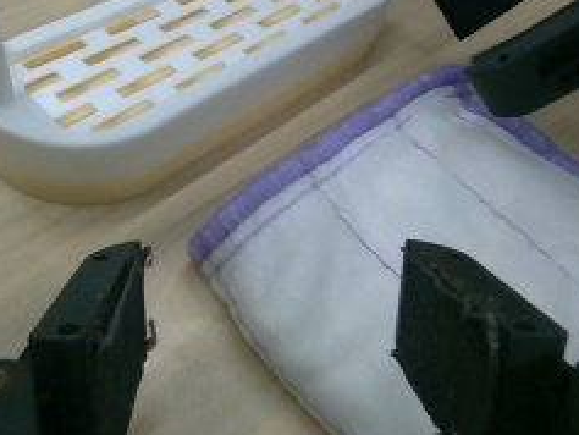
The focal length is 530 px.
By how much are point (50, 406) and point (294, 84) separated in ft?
0.46

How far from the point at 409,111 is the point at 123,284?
0.14m

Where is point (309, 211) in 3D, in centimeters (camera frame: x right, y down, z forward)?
(0.5, -0.2, 15.5)

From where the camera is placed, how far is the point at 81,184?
0.14 meters

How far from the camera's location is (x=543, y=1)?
0.27 meters

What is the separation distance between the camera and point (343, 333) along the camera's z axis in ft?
0.45

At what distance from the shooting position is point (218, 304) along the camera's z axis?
13.6 cm

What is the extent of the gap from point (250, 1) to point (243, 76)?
0.06 meters

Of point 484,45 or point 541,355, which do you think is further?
point 484,45

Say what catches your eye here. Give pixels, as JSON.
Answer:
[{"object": "cloth", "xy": [499, 270]}]

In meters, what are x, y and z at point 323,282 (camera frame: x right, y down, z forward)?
(0.009, 0.017, 0.143)

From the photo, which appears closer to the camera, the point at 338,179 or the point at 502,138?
the point at 338,179

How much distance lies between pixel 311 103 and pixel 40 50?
0.303 feet

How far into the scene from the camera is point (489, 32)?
24.8 centimetres

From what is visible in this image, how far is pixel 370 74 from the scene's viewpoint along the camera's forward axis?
21.1cm

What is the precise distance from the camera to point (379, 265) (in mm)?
148

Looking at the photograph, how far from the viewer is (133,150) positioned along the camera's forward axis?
0.14 m

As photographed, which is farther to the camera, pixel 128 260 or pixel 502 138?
pixel 502 138
